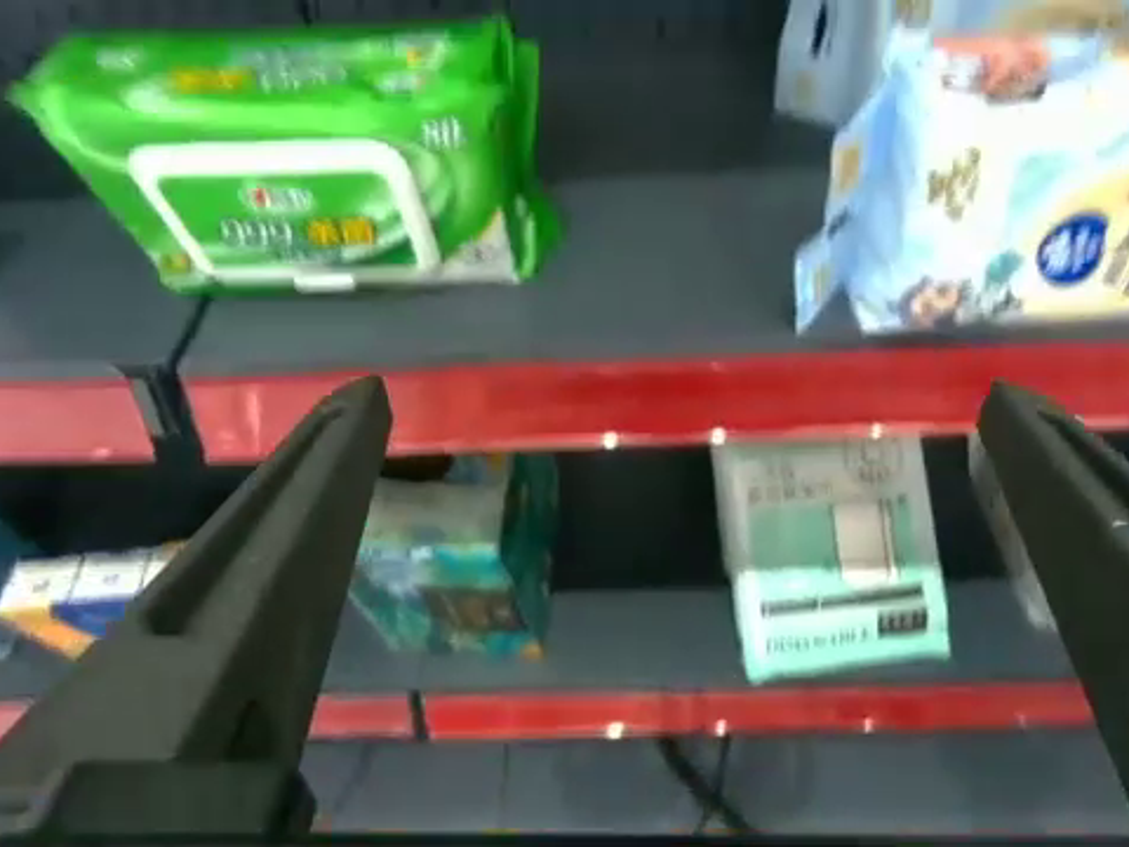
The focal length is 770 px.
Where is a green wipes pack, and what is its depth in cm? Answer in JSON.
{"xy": [306, 156], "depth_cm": 29.9}
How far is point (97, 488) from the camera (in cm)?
76.1
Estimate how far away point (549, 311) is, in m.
0.353
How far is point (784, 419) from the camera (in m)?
0.345
